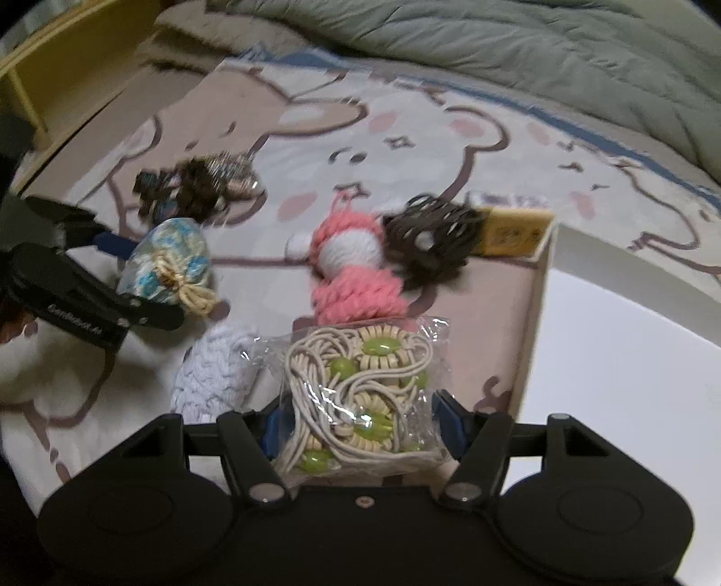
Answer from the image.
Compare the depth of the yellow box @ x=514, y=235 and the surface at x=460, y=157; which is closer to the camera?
The yellow box @ x=514, y=235 is nearer the lens.
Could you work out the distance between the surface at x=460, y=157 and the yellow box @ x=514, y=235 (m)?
Around 0.140 m, point to point.
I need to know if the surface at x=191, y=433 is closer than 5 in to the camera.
Yes
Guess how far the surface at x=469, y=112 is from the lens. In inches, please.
Close to 14.9 in.
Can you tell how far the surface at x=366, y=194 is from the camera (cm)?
Roughly 30.8 cm from the viewpoint.
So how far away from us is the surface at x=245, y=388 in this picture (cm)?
That's 20.0 cm.
